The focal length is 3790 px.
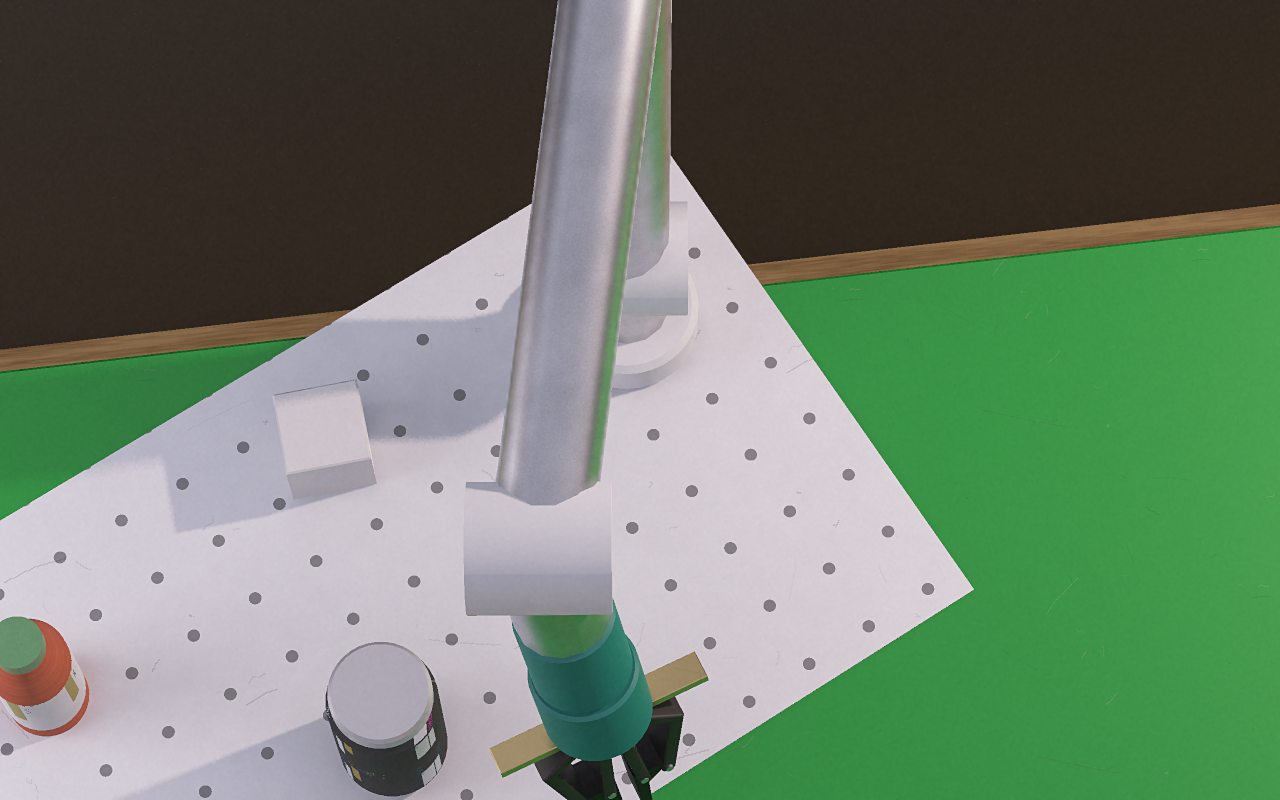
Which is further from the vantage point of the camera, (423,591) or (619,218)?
(423,591)

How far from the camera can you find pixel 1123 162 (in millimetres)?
2863

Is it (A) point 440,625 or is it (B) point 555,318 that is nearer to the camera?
(B) point 555,318

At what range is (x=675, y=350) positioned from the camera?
2.253 meters

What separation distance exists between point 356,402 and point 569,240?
424 millimetres

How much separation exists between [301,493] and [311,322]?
2.361ft

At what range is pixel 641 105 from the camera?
6.055 feet

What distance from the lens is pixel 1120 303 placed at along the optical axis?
7.542ft

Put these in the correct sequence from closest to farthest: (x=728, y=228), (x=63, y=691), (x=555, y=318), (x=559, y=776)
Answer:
(x=555, y=318) → (x=559, y=776) → (x=63, y=691) → (x=728, y=228)

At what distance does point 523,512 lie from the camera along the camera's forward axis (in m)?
1.820

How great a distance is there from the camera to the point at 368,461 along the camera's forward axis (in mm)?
2218

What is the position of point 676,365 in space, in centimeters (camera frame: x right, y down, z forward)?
(2.2, -2.1, 227.3)

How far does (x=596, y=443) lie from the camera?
1837 millimetres

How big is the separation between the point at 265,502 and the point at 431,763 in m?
0.202

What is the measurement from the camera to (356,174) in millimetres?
2703

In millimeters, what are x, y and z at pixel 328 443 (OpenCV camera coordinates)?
(-182, 25, 2217)

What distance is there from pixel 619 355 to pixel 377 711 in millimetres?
289
